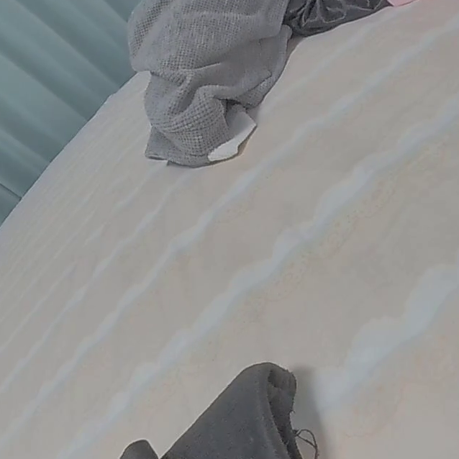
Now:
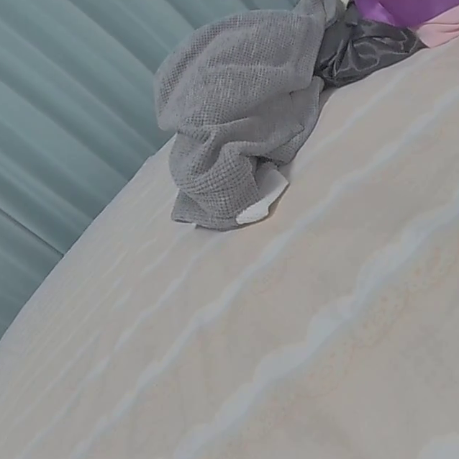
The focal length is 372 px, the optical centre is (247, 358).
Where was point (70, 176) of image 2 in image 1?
[27, 116]
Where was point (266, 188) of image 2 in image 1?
[235, 129]
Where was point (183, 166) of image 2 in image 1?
[159, 107]
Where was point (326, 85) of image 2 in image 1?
[294, 34]
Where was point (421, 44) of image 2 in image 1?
[385, 2]
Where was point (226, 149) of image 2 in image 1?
[200, 92]
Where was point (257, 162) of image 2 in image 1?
[227, 105]
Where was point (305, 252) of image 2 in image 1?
[271, 185]
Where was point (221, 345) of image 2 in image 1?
[198, 265]
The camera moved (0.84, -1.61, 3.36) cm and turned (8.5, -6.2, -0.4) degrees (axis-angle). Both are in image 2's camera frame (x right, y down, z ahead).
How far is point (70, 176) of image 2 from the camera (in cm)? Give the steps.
Match in image 1: (27, 116)
Lens distortion: too large to triangulate
Depth: about 124.5 cm
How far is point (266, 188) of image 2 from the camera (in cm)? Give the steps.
Match in image 1: (235, 129)
Lens distortion: too large to triangulate
Depth: about 25.1 cm
